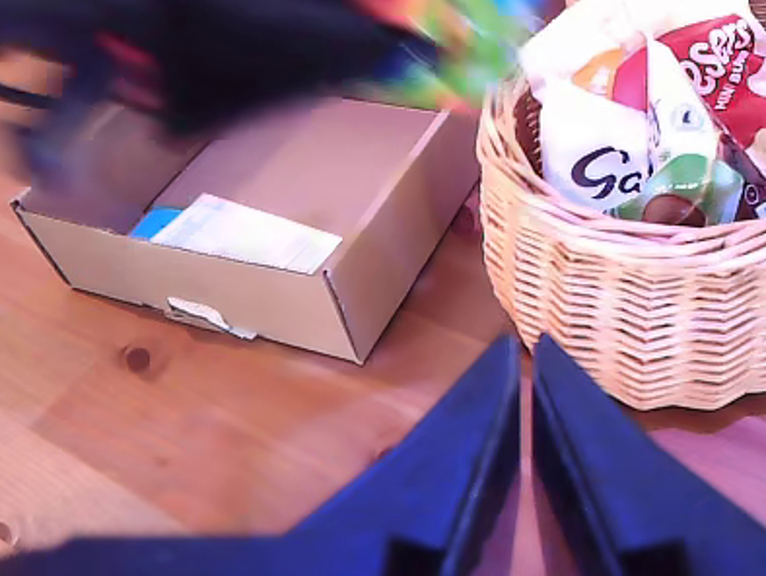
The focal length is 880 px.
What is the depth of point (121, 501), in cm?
40.5
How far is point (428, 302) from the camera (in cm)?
46.8
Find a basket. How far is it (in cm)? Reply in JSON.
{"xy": [695, 318], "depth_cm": 33.0}
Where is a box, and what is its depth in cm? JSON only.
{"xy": [313, 180], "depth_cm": 54.7}
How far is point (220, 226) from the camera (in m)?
0.524
